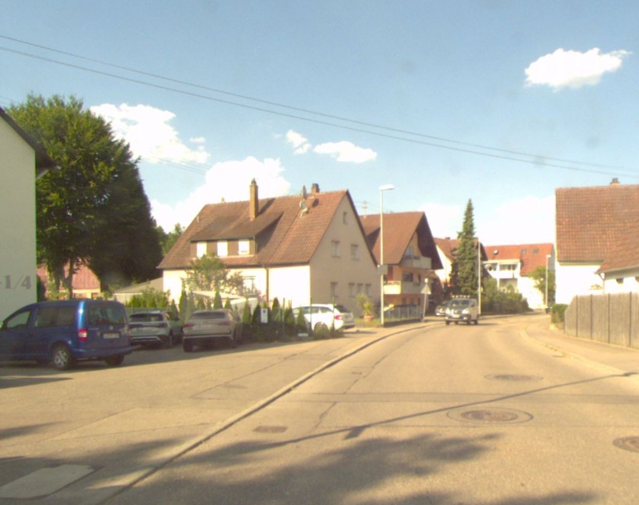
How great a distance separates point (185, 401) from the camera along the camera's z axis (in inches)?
373

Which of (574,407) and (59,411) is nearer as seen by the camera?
(574,407)

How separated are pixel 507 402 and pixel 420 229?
5099 cm

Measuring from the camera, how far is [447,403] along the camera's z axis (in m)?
9.14

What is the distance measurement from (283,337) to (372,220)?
1470 inches

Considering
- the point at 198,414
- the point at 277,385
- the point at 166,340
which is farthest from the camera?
the point at 166,340

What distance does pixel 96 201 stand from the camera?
50.6m

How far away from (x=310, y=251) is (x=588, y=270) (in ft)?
60.1

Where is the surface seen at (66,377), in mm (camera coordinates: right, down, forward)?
(-6077, 3164, 14671)

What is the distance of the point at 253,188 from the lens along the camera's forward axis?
140ft

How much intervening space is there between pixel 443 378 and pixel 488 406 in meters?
3.49

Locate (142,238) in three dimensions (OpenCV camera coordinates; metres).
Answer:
(-15.71, -1.00, 55.04)

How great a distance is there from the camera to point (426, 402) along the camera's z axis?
861cm

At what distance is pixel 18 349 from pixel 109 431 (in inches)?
382

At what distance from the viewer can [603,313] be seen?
60.1 feet

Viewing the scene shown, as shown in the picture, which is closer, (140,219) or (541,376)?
(541,376)

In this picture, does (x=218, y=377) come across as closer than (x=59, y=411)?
No

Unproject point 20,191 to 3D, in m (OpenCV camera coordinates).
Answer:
(-8.85, -1.74, 18.99)

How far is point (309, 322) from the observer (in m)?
25.5

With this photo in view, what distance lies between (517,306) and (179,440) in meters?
69.1

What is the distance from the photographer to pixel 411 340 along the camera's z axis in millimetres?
23448

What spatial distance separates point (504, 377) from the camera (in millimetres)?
12225

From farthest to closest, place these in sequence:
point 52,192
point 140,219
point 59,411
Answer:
point 140,219 → point 52,192 → point 59,411
